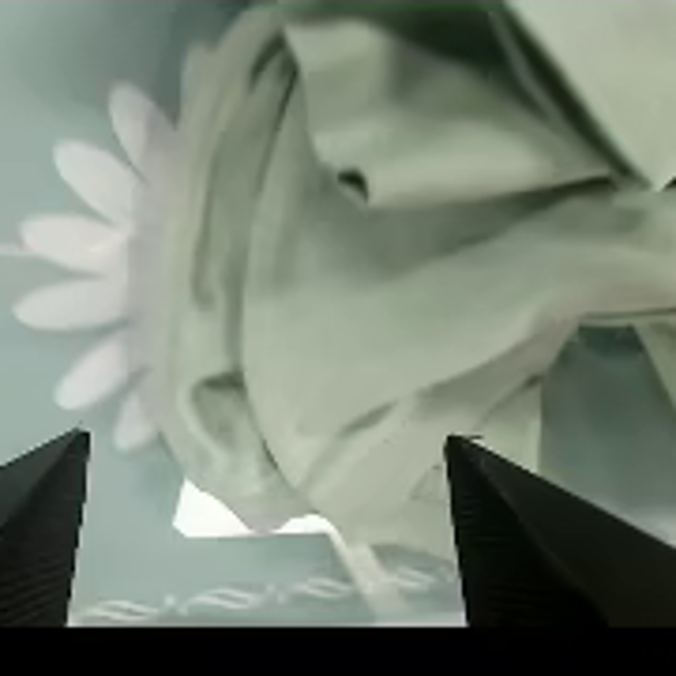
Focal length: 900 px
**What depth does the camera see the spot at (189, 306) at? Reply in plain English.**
The depth of the spot at (189, 306) is 25.5 centimetres.

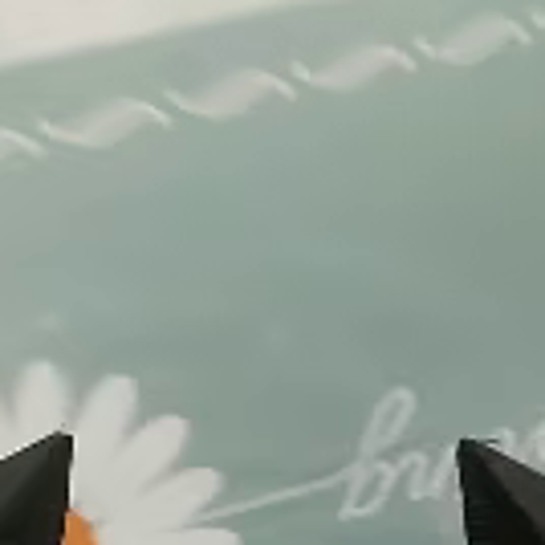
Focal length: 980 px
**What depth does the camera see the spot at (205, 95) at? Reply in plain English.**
The depth of the spot at (205, 95) is 26.5 centimetres.

